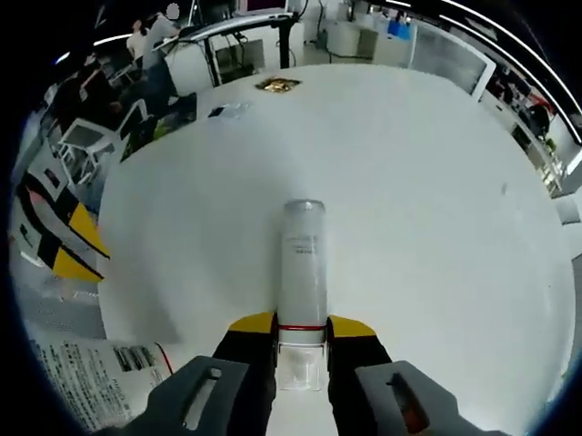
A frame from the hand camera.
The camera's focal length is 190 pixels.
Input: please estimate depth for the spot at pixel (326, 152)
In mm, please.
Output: ~187 millimetres
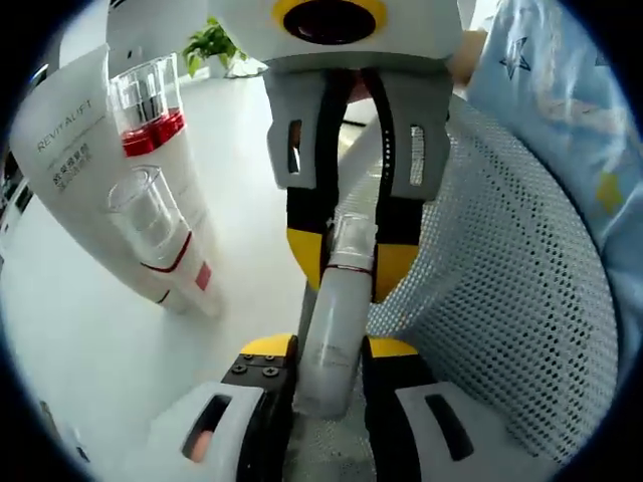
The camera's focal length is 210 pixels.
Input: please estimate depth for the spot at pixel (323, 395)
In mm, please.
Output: ~77 millimetres
